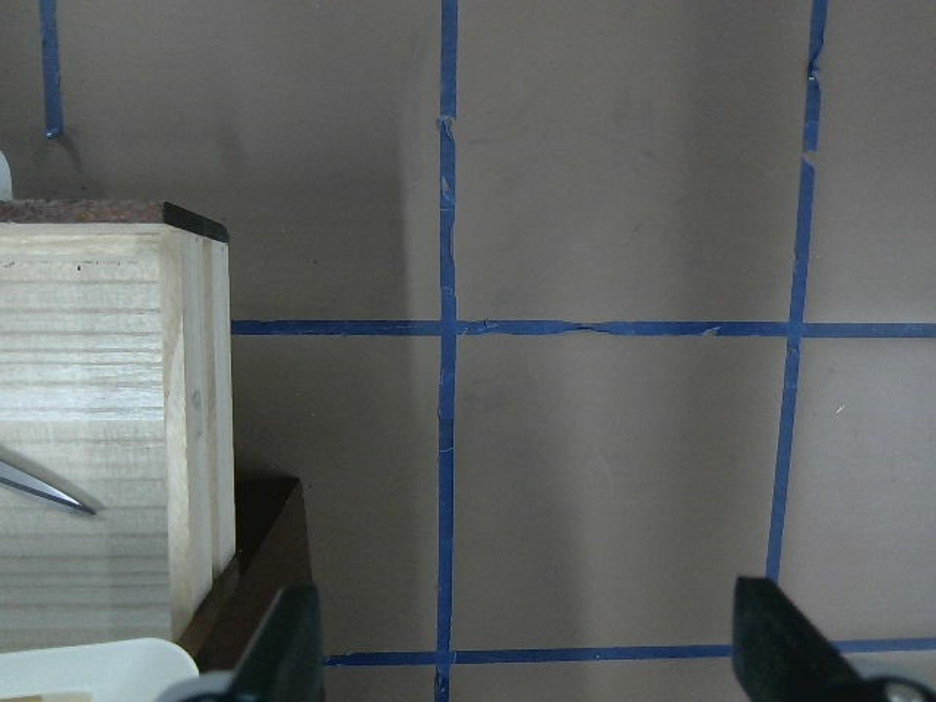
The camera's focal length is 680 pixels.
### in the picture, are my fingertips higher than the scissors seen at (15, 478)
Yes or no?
No.

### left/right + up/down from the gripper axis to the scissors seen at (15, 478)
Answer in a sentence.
You'd move 0.234 metres to the left and 0.023 metres down.

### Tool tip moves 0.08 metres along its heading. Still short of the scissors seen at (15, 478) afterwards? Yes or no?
Yes.

